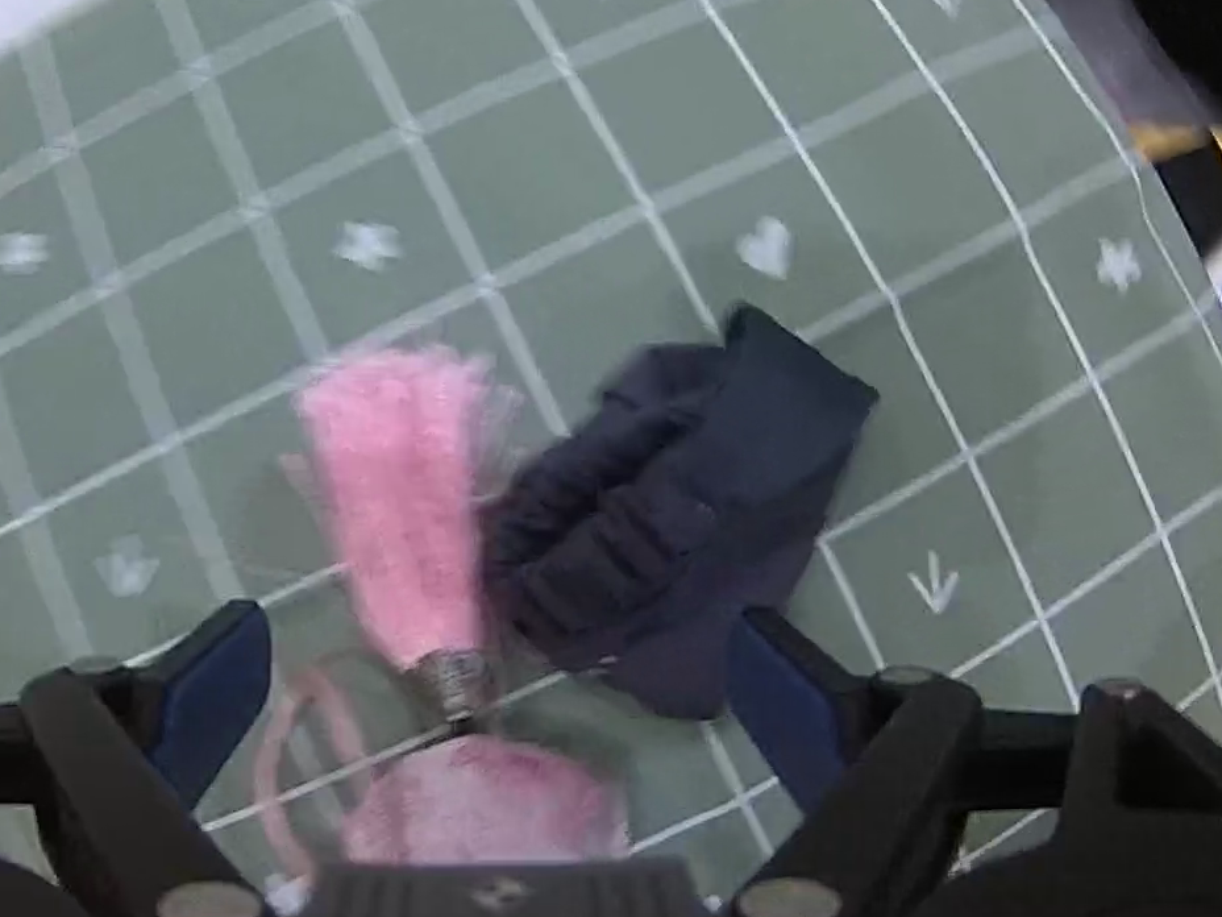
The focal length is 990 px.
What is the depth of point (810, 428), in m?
0.21
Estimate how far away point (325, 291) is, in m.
0.25
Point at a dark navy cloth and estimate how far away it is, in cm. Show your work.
Pixel: (682, 505)
Edge pixels: (571, 670), (777, 325)
Size in pixels = √((777 − 571)² + (670 − 325)²) = 402 px
Actual size ≈ 9.1 cm
Distance from the camera = focal length × actual size / size in pixels = 990 × 9.1 / 402 = 22.4 cm
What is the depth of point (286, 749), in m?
0.23
